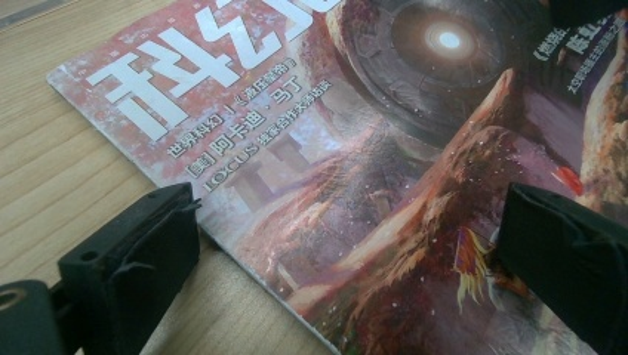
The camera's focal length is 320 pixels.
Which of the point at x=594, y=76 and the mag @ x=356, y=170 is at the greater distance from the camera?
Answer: the point at x=594, y=76
